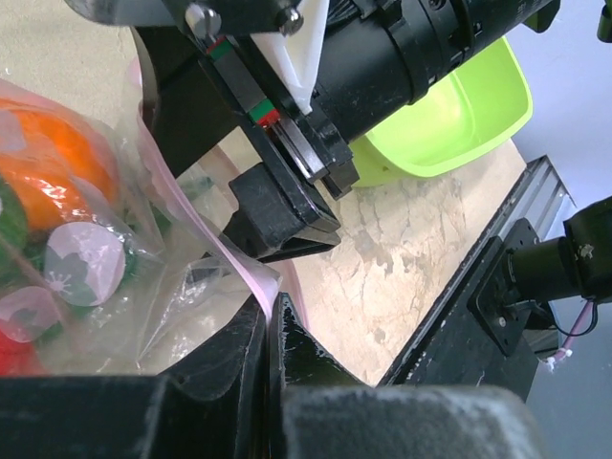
Q1. Tell which is farther away: point (499, 119) or point (372, 55). Answer in a sentence.
A1. That's point (499, 119).

Q2. Give me the depth of point (380, 222). Tell me briefly.
A2. About 375 mm.

Q3. How far is point (499, 119) away from point (412, 239)? Answer in a sentence.
A3. I get 204 mm.

Q4. is point (120, 366) nearer to camera compared to point (412, 239)
(yes/no)
A4. yes

Q5. How far is point (466, 312) from where the picture was taken? Answer in a sentence.
A5. The depth is 404 mm.

